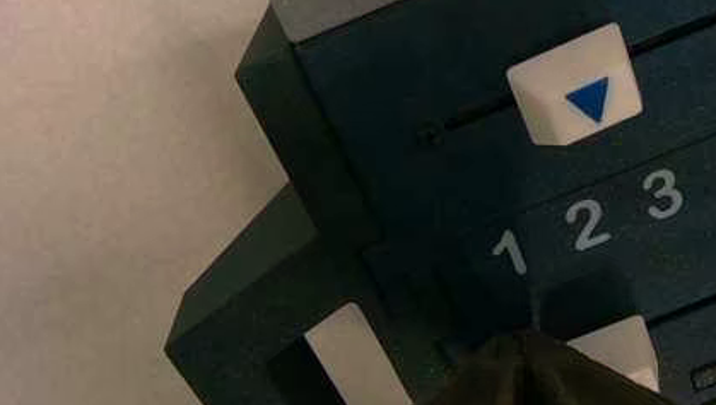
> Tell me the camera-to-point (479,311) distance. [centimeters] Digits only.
13.8
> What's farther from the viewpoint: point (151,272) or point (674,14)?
point (151,272)
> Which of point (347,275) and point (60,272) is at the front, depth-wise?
point (347,275)
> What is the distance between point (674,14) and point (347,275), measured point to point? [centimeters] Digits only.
7.1
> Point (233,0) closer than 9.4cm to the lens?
No.
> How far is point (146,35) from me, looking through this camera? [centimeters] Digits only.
20.4
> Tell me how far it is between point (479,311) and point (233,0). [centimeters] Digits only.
11.0
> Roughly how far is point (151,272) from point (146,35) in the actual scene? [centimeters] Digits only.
7.2
